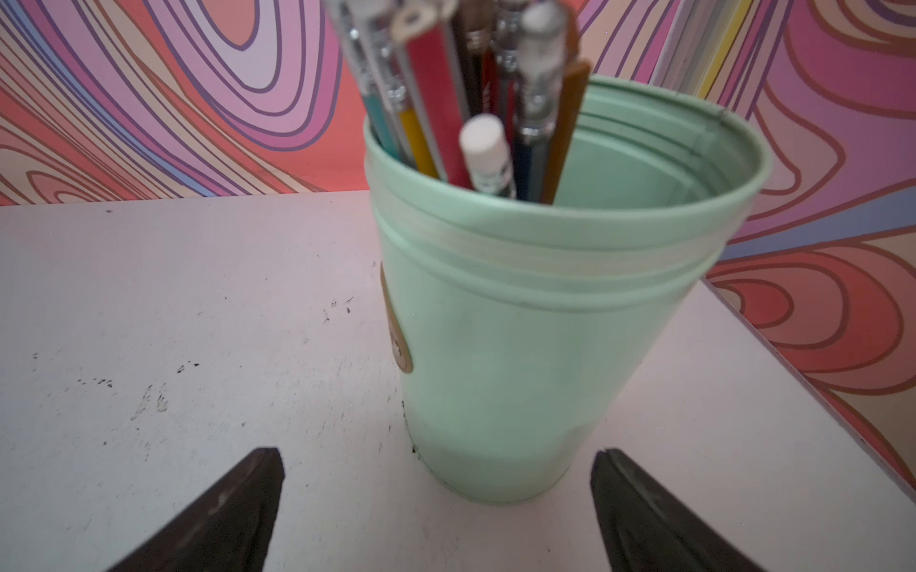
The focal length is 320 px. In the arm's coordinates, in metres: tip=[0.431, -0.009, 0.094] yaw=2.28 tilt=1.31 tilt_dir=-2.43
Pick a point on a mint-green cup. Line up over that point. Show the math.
Mint-green cup: pixel (536, 296)
Where the gripper would land: (439, 545)
Offset right in the picture ≈ 0.018 m
Offset up in the picture ≈ 0.013 m
Picture right, in the arm's axes = (cos(yaw), sin(yaw)) = (cos(2.28), sin(2.28)) = (-0.651, 0.759)
Picture up, in the arm's axes = (-sin(yaw), cos(yaw)) = (-0.759, -0.651)
Move = offset right * picture right + offset up * picture up = 0.018 * (-0.651, 0.759) + 0.013 * (-0.759, -0.651) = (-0.022, 0.005) m
New position = tip + move = (0.431, -0.009) + (-0.022, 0.005) = (0.409, -0.004) m
Distance to move = sqrt((-0.022)^2 + 0.005^2) = 0.023 m
Lined up already (within 0.02 m)? 0.023 >= 0.02, so no
